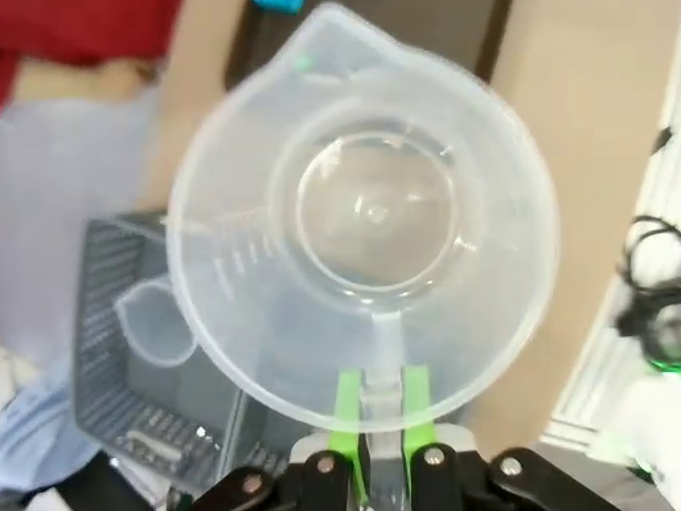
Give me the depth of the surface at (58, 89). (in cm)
Estimated at 57.0 centimetres.
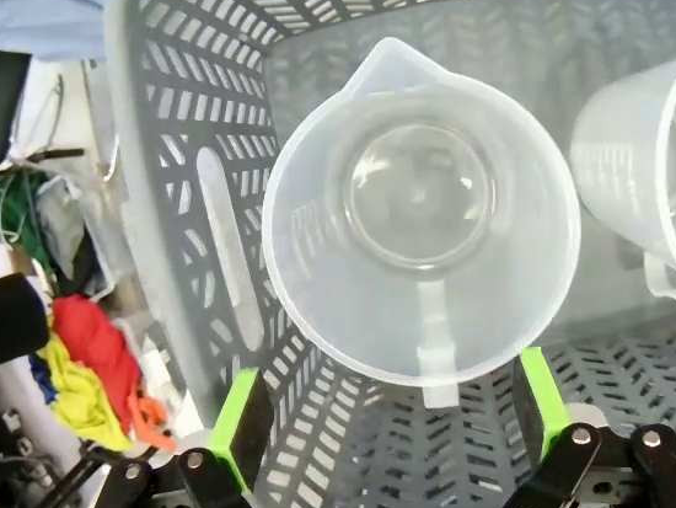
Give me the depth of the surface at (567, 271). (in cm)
Estimated at 12.1 centimetres.
